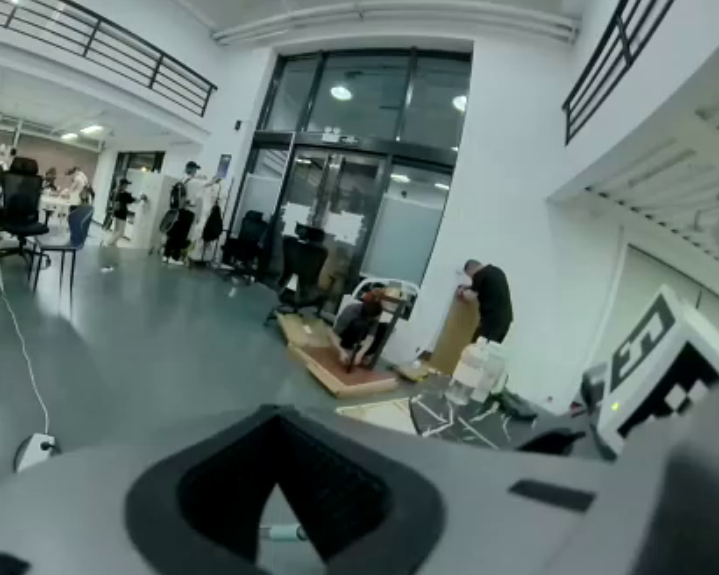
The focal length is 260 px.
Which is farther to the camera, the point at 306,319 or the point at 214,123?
the point at 214,123

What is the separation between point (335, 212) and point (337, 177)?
1.804ft

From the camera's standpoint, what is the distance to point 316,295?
9.140ft

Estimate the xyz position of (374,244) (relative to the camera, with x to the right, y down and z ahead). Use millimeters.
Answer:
(223, -616, 3860)

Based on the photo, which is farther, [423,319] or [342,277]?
[342,277]

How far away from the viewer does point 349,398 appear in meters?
1.988

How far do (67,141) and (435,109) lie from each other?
21.324ft

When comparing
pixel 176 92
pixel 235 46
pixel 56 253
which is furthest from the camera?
pixel 235 46

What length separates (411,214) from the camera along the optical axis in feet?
12.193

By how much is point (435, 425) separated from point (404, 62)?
15.552 feet

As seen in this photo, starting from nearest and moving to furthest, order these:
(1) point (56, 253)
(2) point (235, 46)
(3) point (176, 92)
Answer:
(1) point (56, 253) < (3) point (176, 92) < (2) point (235, 46)

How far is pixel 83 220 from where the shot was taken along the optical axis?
4.453 ft

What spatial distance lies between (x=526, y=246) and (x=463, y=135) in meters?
1.526

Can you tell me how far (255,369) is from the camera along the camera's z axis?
5.999ft

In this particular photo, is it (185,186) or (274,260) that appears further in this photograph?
(274,260)

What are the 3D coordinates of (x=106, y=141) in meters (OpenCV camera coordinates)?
(-4.837, -3.010, 3.234)

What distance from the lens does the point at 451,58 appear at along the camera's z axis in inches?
129.17

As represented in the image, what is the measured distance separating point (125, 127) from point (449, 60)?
5.329 metres

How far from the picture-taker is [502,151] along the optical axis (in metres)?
2.975

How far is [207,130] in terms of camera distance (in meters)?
3.716

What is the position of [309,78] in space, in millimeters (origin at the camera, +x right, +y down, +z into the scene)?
(-650, -3594, 3756)

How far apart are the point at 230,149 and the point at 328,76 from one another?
210.6 centimetres

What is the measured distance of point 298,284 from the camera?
8.615ft
